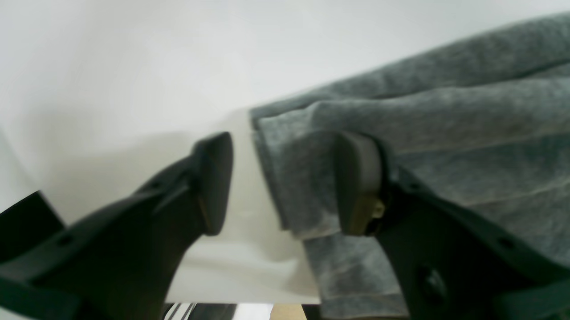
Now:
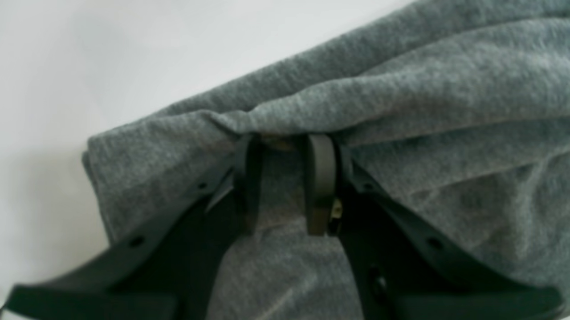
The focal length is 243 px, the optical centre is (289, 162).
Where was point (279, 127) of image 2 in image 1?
moved
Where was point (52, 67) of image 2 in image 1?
out of view
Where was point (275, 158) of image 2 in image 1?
moved
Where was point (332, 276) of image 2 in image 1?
[482, 144]
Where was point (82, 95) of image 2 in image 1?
out of view
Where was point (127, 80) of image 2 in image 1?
out of view
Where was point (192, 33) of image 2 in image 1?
out of view
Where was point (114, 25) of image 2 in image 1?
out of view
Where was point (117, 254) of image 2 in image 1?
on the gripper
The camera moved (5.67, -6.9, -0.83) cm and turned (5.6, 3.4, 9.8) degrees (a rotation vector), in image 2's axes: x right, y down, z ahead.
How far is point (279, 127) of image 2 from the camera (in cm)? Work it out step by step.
Same point in image 1: it moved, so can't triangulate
Estimated depth ≈ 9.8 cm
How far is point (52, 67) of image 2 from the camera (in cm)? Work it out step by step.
Same point in image 1: out of view, so can't triangulate
Estimated depth ≈ 11.4 cm
